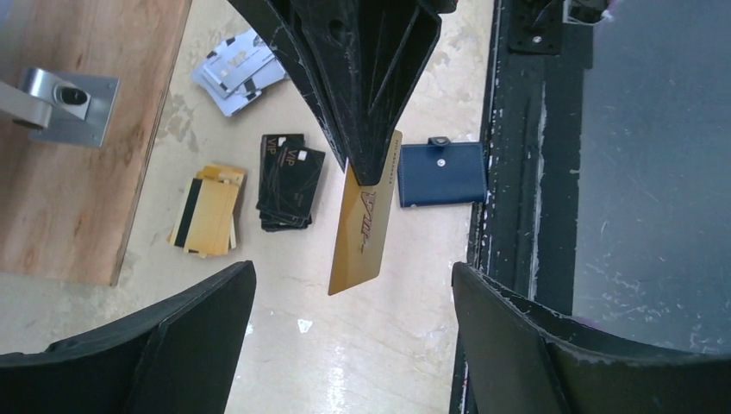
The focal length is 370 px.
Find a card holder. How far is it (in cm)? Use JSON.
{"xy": [442, 177], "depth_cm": 45.3}
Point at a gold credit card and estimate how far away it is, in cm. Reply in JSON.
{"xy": [366, 200], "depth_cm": 19.0}
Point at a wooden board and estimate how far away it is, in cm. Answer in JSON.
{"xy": [69, 185], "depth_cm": 47.0}
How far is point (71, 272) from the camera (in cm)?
44.6
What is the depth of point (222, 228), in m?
0.439
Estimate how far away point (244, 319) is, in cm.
13.4
